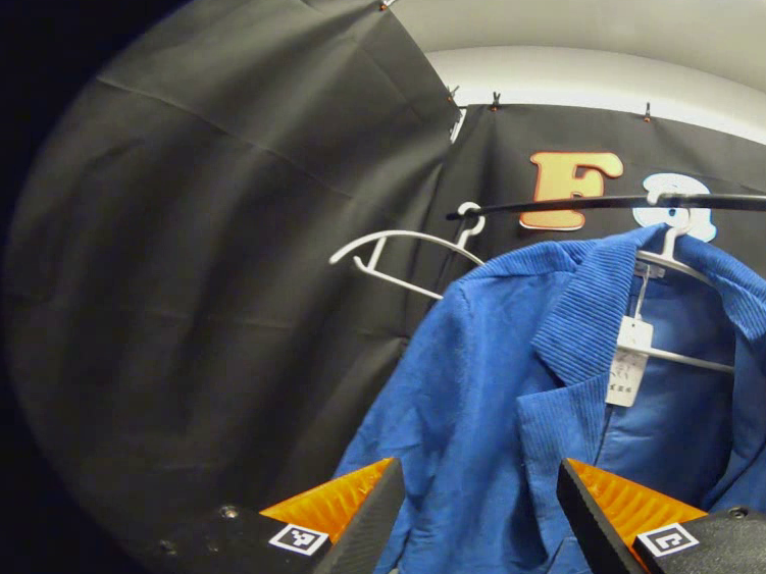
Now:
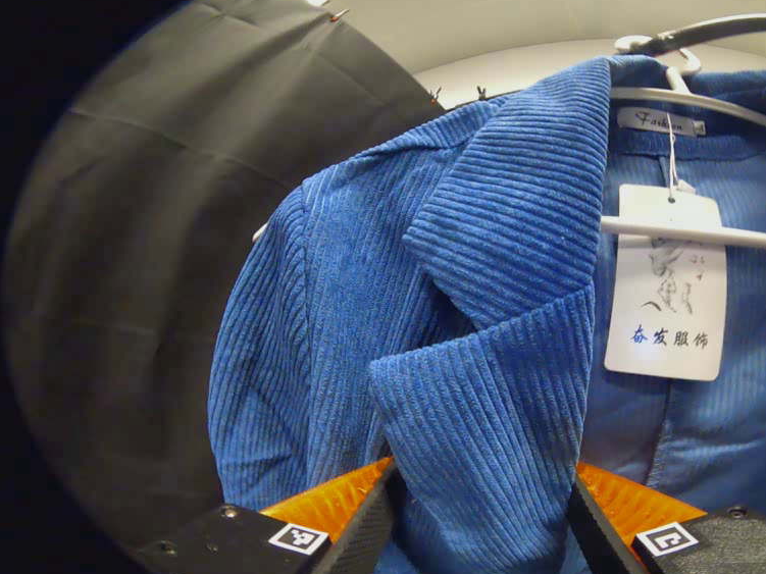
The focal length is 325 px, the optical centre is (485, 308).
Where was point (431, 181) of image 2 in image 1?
[528, 301]
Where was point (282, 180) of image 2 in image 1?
[314, 174]
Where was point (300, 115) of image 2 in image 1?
[336, 110]
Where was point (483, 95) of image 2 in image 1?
[498, 101]
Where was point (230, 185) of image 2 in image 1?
[268, 178]
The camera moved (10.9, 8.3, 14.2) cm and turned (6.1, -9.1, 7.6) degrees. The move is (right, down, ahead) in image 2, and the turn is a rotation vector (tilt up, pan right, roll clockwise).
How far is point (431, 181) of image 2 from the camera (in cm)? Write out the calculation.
In image 1: (528, 301)
Lens distortion: too large to triangulate
Depth by eye: about 14.1 cm
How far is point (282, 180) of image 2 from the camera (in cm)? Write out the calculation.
In image 1: (314, 174)
Lens distortion: too large to triangulate
Depth by eye: about 53.0 cm
